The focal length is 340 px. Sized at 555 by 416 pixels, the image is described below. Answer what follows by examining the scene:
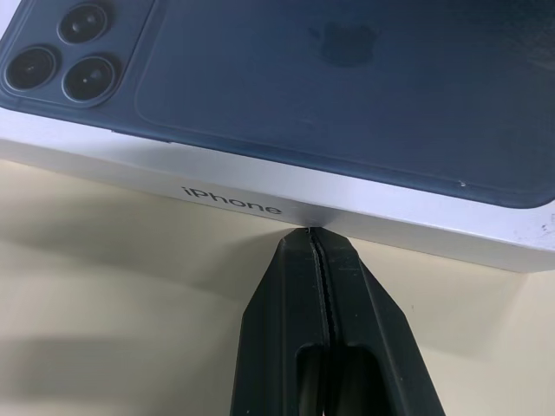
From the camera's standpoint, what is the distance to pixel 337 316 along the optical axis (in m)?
0.062

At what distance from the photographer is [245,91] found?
0.089 meters

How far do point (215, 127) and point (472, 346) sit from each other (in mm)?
92

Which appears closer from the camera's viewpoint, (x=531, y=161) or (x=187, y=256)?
(x=531, y=161)

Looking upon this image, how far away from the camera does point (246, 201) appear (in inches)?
3.53

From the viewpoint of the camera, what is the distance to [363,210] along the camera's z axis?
0.078m

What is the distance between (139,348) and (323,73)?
0.306 feet

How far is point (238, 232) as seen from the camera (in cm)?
10.0

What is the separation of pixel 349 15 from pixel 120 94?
66mm

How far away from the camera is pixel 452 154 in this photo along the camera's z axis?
8.1cm

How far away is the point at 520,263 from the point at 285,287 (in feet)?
0.211

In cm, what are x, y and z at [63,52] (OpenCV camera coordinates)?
(-6.3, -4.7, 9.9)

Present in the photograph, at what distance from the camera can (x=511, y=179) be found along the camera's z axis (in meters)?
0.078

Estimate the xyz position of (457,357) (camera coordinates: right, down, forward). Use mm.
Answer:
(50, 41, 92)

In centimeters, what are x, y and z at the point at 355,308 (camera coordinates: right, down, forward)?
(1.5, 1.9, 6.3)

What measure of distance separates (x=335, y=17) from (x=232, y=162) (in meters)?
0.048

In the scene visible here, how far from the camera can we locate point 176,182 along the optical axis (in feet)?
0.297

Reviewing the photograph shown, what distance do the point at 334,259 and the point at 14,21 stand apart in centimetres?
11.9

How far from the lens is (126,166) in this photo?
0.088 m

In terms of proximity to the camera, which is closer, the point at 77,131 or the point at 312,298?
the point at 312,298
